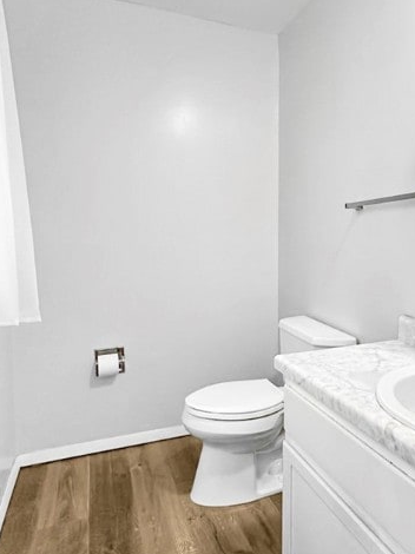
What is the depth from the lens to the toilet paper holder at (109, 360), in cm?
255.5
